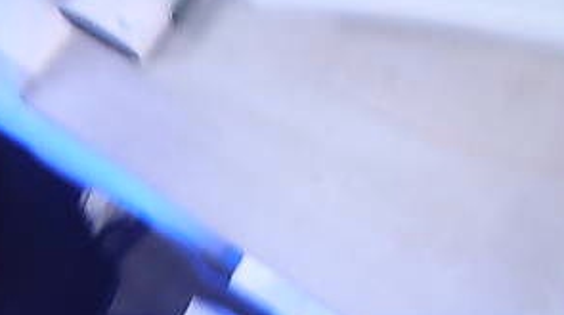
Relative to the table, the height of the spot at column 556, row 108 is 0 centimetres.
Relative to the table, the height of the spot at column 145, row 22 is 3 centimetres.
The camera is 32 centimetres above the table.
